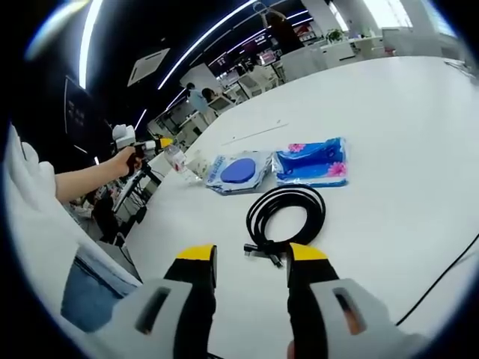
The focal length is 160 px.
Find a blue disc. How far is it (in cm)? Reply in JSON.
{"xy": [242, 170], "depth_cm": 37.2}
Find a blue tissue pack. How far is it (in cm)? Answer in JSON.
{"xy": [316, 164], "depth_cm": 25.4}
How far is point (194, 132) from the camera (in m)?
4.760
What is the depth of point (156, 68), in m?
2.684
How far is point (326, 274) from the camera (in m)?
0.063
